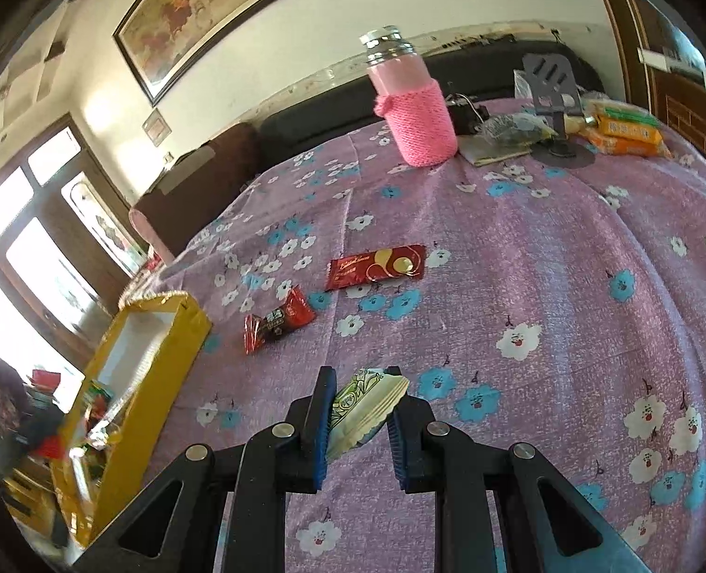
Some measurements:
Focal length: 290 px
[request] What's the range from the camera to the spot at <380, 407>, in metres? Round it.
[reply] Roughly 0.09 metres.
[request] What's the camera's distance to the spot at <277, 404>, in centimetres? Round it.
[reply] Roughly 18 centimetres.
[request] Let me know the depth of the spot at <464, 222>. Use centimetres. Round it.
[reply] Roughly 22 centimetres.
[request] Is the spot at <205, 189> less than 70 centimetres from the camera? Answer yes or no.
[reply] No.
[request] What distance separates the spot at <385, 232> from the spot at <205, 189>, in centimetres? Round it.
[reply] Roughly 146 centimetres.
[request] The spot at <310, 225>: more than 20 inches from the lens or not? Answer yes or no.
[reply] No.
